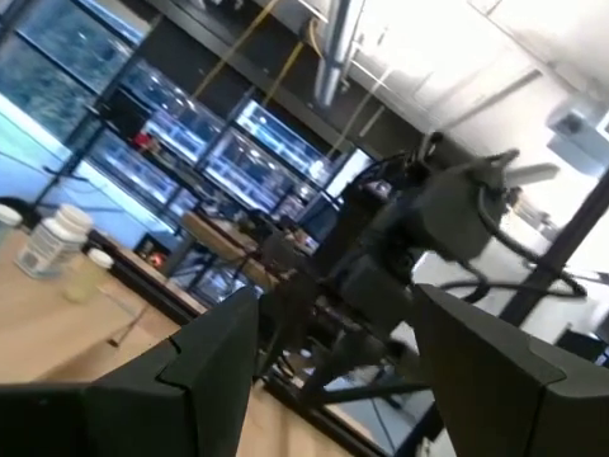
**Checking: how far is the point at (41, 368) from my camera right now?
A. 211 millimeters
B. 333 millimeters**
B

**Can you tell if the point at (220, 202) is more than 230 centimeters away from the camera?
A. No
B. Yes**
B

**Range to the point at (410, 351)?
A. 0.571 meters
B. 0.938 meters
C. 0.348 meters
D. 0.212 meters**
C

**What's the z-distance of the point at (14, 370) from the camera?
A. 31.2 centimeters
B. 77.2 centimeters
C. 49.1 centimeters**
A

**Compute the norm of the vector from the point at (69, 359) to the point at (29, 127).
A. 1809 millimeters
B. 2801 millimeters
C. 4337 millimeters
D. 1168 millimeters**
C

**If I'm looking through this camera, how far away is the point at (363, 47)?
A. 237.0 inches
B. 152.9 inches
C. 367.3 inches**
B

